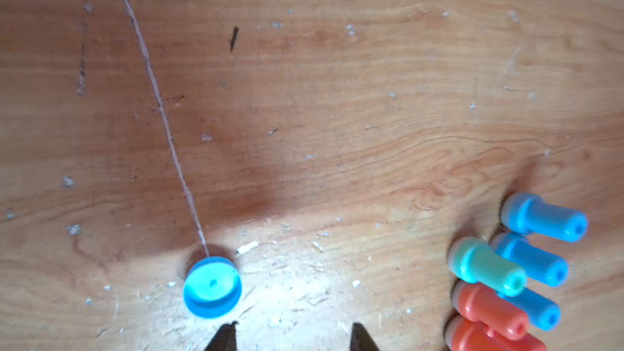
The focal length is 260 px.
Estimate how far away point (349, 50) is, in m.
0.13
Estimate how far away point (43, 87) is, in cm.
9.5
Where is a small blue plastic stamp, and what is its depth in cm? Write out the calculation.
Pixel: (213, 280)
Edges: (212, 256), (212, 317)
Apparent size = 317 − 256 = 61 px
Real size ≈ 2.8 cm
Distance = focal length × real size ÷ apparent size = 260 × 2.8 ÷ 61 = 11.9 cm
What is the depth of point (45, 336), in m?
0.11
